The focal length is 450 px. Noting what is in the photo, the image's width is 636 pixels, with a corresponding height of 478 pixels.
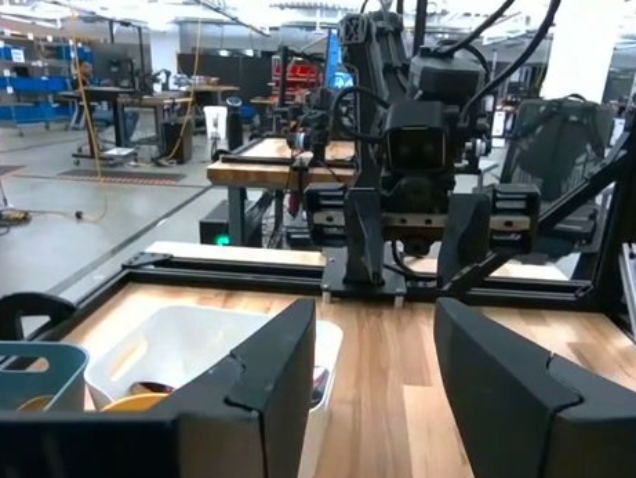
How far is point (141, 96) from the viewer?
16.480 ft

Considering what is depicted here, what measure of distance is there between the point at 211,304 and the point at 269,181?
107.8 cm

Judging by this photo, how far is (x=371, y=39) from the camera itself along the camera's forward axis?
0.547m

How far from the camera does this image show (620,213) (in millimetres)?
607

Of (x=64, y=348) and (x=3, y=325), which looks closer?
(x=64, y=348)

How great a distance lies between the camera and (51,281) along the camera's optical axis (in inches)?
101.42

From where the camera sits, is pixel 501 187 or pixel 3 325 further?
pixel 3 325

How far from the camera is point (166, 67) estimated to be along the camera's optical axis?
515.5 cm

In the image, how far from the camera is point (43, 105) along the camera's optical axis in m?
5.263

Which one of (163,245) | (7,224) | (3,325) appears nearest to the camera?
(3,325)

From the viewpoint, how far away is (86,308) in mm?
604

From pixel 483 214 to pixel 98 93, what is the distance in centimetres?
550.1

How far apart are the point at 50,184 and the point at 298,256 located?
4683 millimetres

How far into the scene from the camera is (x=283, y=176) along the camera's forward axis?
1.671m

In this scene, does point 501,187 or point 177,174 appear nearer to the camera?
point 501,187

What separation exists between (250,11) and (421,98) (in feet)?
16.488

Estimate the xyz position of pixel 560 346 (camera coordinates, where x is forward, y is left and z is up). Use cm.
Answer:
(56.4, -31.7, -13.9)

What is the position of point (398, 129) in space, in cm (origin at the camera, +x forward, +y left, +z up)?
(33.4, -6.0, 8.2)

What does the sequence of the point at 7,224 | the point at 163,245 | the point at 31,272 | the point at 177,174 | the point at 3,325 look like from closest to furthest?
the point at 3,325, the point at 163,245, the point at 31,272, the point at 7,224, the point at 177,174

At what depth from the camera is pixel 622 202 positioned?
602 mm

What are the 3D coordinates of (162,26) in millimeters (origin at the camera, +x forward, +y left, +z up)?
(4973, 1705, 2326)

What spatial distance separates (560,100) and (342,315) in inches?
83.82

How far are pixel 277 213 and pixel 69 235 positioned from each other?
169.6 cm
